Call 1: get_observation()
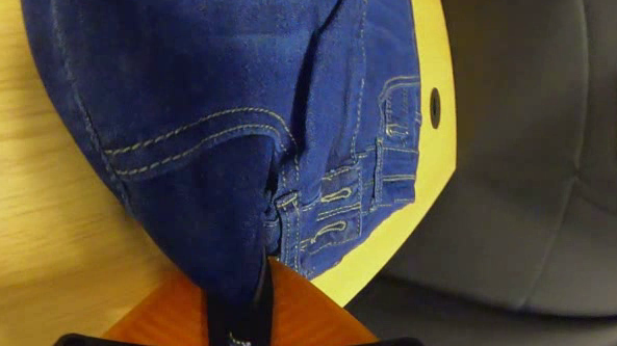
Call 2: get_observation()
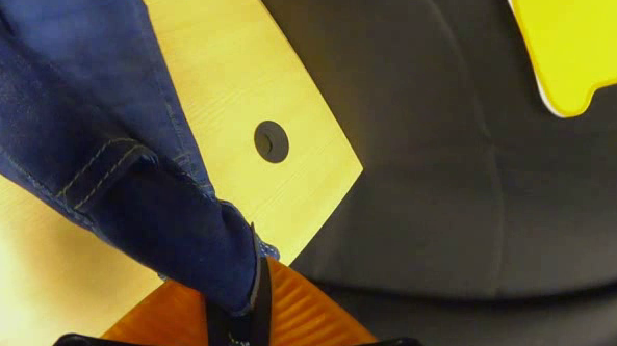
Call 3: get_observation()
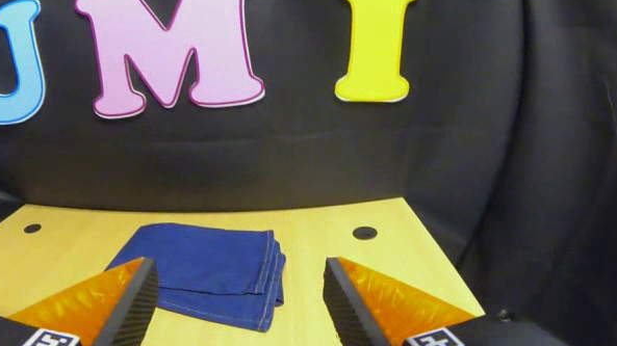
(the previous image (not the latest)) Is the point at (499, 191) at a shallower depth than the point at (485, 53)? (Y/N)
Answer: N.
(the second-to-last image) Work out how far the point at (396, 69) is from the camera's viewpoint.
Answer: 14.2 in.
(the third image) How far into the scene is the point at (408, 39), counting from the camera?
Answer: 25.7 in.
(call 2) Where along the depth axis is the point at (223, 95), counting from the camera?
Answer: 14.4 in.
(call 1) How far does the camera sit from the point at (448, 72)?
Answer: 19.3 in.
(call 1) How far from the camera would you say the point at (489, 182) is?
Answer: 20.8 in.
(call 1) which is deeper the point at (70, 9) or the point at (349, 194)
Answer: The point at (349, 194).
